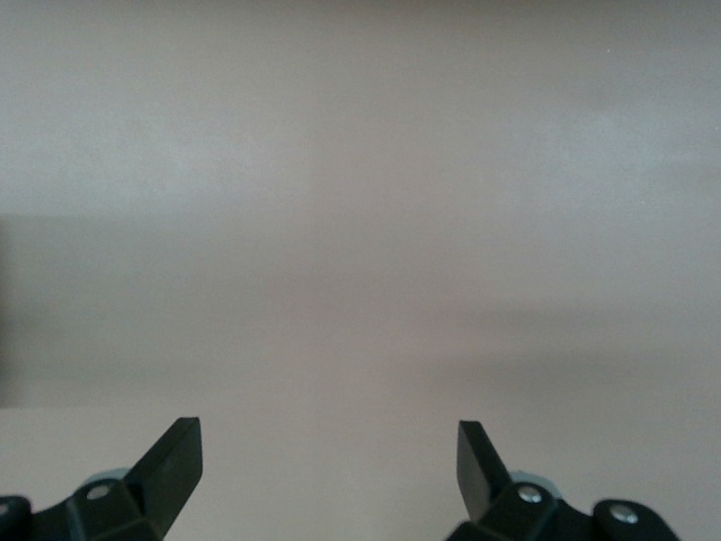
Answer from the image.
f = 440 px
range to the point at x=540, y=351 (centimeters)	57
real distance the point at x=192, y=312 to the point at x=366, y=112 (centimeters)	34
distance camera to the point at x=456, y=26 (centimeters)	53
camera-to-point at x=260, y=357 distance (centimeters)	57
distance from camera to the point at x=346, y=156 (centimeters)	54
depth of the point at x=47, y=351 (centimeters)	56
